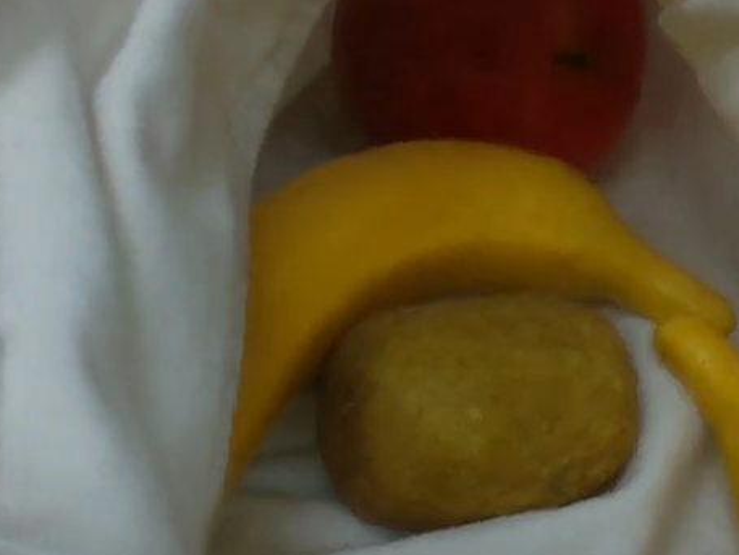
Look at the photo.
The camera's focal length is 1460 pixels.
Can you tell how far pixel column 130, row 41 is from the camera? Round it. Answer in a sentence.
Its depth is about 25 centimeters.

If you measured straight from pixel column 555, row 122 to the banana near column 445, row 214 with a ruler, what would you get? Round it. Tell me briefly. Answer "unknown" if you can't see it.
approx 6 centimeters

Locate a red fruit with one point. Answer "unknown" if you can't see it.
column 494, row 54

Looking at this photo, what's the depth of pixel column 259, row 335? Round it. Tell me briefly.
Close to 29 centimeters.

